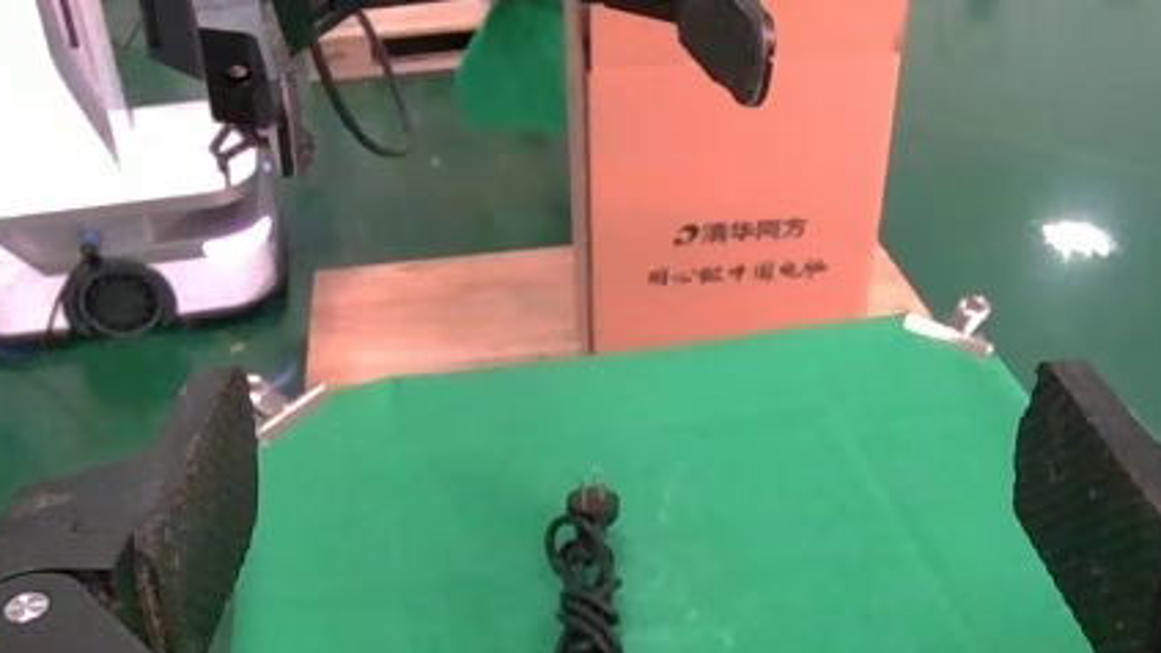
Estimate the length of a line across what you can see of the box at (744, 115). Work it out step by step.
Real size ≈ 41.4 cm
Endpoints: (583, 122), (893, 110)
Size in the image = √((893 - 583)² + (122 - 110)²) = 310 px
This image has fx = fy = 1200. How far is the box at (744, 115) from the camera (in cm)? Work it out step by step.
Depth = focal length · real size / size in the image = 1200 · 41.4 / 310 = 160.3 cm
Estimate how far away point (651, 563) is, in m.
0.80
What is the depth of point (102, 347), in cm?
251.8
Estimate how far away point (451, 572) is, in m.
0.80
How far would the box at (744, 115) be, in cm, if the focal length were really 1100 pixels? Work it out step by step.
Depth = focal length · real size / size in the image = 1100 · 41.4 / 310 = 146.9 cm
